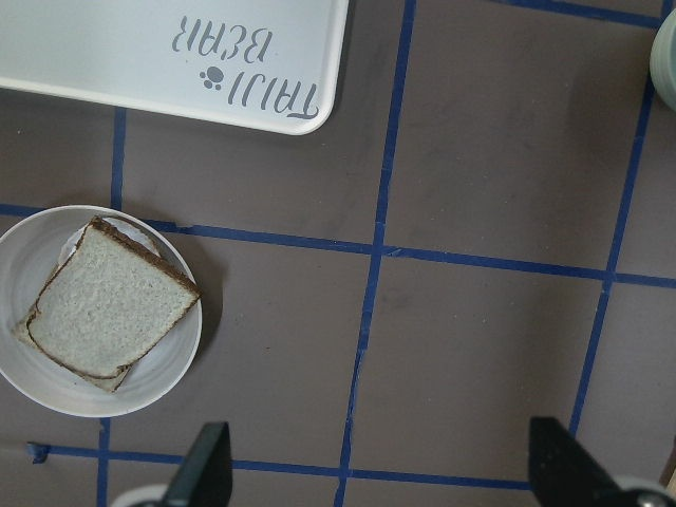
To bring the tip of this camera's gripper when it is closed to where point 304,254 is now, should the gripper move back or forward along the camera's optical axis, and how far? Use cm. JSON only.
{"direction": "forward", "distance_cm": 31.1}

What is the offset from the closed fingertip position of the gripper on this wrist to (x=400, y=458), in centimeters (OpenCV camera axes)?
(5.2, 15.9, 35.8)

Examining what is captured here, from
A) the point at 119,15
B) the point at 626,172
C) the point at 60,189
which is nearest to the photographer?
the point at 119,15

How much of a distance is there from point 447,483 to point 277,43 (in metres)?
0.474

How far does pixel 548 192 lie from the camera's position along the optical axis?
475 millimetres

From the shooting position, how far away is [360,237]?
47.1 centimetres

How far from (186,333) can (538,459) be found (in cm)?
38.7

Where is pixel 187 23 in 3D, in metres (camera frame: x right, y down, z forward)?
(-0.132, -0.199, 0.424)

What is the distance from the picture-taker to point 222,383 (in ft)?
1.612

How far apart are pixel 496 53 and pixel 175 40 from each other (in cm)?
28.6

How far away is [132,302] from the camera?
1.400 feet

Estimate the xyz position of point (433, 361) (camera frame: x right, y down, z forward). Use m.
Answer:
(0.095, 0.110, 0.500)

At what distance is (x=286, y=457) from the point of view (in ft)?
1.674

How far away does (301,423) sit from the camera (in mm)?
504

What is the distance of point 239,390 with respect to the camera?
1.620 feet

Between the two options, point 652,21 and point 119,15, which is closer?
point 119,15

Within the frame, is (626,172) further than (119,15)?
Yes

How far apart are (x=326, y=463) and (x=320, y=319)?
157mm

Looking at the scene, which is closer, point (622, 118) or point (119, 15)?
point (119, 15)

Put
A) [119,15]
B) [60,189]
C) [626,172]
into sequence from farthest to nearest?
1. [626,172]
2. [60,189]
3. [119,15]

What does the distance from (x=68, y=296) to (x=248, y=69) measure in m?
0.251

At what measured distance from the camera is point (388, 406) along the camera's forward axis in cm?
50.6

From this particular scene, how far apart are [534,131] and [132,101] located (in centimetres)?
36.7

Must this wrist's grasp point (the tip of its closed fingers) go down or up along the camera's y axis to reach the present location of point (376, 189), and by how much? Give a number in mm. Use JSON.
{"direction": "up", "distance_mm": 118}

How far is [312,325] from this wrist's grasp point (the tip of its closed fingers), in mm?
328

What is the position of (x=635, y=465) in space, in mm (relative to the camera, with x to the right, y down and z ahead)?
(325, 234, 538)

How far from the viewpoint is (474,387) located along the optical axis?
0.508 meters
